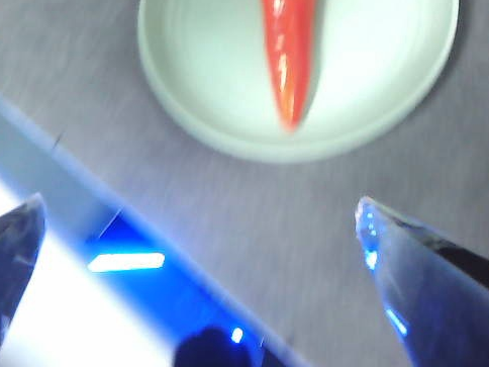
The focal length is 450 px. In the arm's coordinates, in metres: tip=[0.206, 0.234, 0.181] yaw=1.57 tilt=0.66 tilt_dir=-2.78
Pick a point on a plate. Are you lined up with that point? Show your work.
Plate: at (386, 10)
Where the gripper would land, going straight down: (271, 223)
Offset right in the picture: about 0.078 m
Offset up in the picture: about 0.134 m
Picture right, in the arm's axes = (cos(yaw), sin(yaw)) = (cos(1.57), sin(1.57)) = (0.001, 1.000)
Picture up, in the arm's axes = (-sin(yaw), cos(yaw)) = (-1.000, 0.001)
Move = offset right * picture right + offset up * picture up = 0.078 * (0.001, 1.000) + 0.134 * (-1.000, 0.001) = (-0.134, 0.078) m
Goal = tip + move = (0.206, 0.234) + (-0.134, 0.078) = (0.072, 0.312) m
Length of the move = sqrt((-0.134)^2 + 0.078^2) = 0.155 m
Lined up (within 0.02 m)? 0.155 >= 0.02, so no
